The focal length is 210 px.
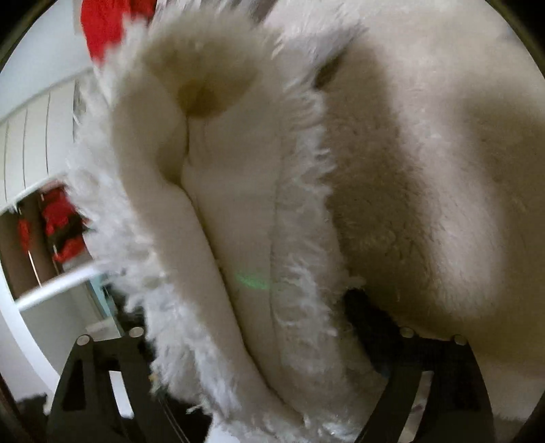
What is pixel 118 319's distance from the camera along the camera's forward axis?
194 mm
